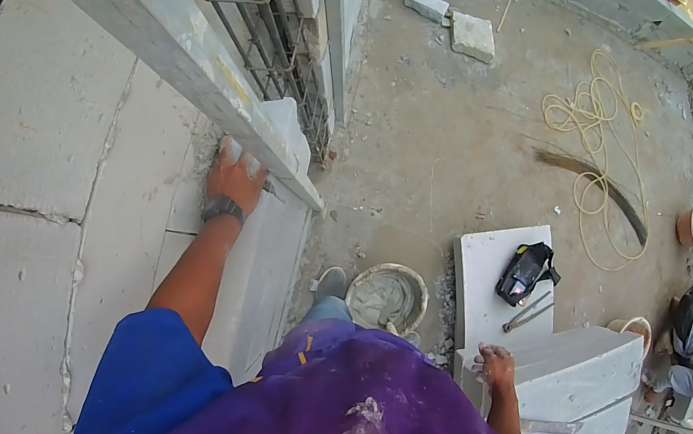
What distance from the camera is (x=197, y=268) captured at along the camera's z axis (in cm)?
44.8

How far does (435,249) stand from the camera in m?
1.42

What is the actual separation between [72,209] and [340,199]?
45.34 inches

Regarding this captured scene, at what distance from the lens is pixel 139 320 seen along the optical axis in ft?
1.10

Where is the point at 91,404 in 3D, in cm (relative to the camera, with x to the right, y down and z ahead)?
(-19.9, 15.5, 20.4)

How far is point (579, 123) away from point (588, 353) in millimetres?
1089

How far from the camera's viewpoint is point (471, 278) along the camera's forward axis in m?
1.20

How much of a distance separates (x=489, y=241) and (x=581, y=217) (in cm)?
62.6

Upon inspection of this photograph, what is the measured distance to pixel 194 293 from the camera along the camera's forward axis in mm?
421

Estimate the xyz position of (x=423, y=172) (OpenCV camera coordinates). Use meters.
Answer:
(0.315, -0.177, 1.432)

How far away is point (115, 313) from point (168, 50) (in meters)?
0.40

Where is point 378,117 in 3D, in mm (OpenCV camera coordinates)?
(141, -420, 1480)

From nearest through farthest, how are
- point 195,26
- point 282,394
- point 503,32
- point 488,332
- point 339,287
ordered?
point 195,26 → point 282,394 → point 488,332 → point 339,287 → point 503,32

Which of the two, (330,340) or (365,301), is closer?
(330,340)

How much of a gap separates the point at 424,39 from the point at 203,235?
4.637 ft

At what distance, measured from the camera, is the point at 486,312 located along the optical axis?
1195mm

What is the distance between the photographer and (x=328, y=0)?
679 millimetres

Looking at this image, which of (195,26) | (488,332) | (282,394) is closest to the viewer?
(195,26)

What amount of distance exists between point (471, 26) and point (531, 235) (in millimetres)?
966

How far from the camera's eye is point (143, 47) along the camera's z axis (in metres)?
0.15

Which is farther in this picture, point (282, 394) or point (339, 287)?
point (339, 287)

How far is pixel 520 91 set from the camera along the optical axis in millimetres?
1497
